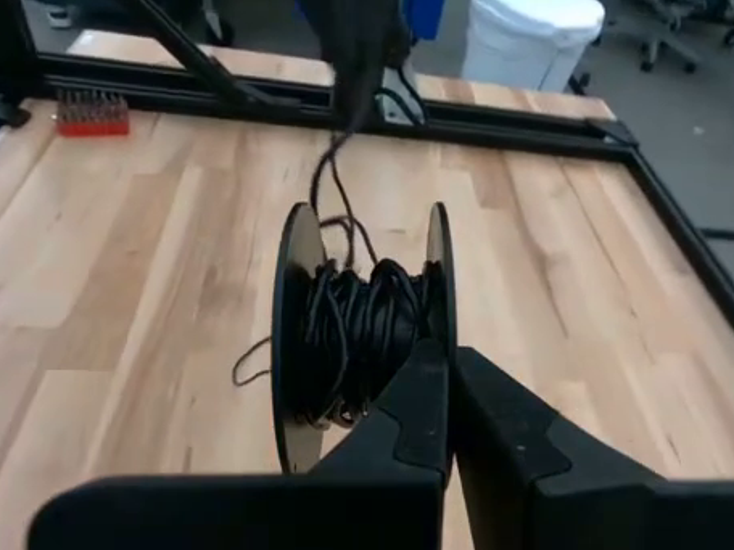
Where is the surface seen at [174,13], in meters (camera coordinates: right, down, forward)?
(-0.806, -1.103, 2.237)

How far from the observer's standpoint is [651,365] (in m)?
0.435

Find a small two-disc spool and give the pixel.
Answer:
[358, 330]

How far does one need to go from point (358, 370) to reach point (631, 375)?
383 mm

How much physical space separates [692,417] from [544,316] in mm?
142

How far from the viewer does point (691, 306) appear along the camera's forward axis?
0.494m

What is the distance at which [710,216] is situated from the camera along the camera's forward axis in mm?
1994

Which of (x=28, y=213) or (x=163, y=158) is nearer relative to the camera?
(x=28, y=213)

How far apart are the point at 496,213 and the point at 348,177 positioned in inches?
6.44

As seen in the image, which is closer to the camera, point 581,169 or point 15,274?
point 15,274

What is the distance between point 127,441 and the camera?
33.6cm

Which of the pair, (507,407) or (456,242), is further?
(456,242)

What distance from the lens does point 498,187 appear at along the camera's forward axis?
1.927ft

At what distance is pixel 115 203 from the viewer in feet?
1.593

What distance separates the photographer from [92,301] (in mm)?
408

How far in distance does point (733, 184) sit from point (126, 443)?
2628 millimetres

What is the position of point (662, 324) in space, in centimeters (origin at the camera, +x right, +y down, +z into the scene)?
(27.9, 4.6, 47.2)

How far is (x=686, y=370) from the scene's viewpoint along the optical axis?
0.435 meters
